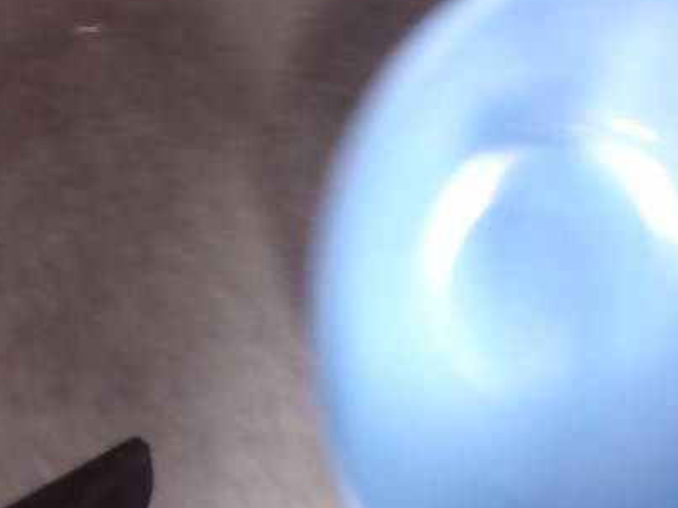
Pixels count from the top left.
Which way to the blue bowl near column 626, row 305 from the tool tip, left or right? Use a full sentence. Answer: Horizontally, the blue bowl near column 626, row 305 is offset from the gripper to the right.
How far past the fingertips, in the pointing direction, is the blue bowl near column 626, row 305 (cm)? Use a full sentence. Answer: Depth-wise, along the approach, the blue bowl near column 626, row 305 lies in front of the fingers by 7.5 centimetres.
